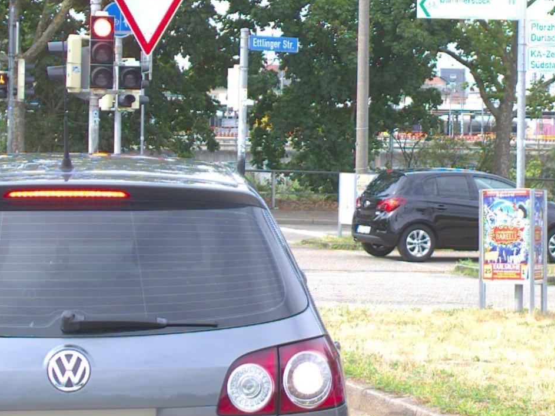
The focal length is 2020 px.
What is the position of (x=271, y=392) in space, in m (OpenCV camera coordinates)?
(-0.02, 0.50, 5.48)

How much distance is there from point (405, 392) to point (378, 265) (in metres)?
18.7

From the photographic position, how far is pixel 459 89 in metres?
47.9

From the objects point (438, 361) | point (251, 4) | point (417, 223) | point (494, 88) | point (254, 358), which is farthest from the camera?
point (494, 88)

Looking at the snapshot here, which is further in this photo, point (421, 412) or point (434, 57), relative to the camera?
point (434, 57)

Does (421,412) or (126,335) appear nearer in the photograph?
(126,335)

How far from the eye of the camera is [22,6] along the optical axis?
1777 inches

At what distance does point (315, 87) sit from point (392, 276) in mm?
19150

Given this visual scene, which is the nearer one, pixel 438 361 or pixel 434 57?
pixel 438 361

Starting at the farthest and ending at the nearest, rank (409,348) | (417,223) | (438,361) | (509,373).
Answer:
1. (417,223)
2. (409,348)
3. (438,361)
4. (509,373)

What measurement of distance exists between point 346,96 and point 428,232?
50.8 ft

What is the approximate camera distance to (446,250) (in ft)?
116

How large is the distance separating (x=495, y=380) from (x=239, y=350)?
25.2ft

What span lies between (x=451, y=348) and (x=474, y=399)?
373 cm

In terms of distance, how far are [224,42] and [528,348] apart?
3163 cm

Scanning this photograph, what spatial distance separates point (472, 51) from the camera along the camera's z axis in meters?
49.3

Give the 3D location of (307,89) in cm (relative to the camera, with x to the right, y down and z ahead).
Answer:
(72, -279, 4788)

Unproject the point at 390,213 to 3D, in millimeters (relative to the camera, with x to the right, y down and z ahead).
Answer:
(1763, 85, 31431)

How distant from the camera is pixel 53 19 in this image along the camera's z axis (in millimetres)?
48256

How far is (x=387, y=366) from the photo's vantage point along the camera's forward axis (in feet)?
45.7

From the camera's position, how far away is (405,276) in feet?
93.2

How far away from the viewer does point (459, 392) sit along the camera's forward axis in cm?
1224

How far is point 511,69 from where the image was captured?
159 ft
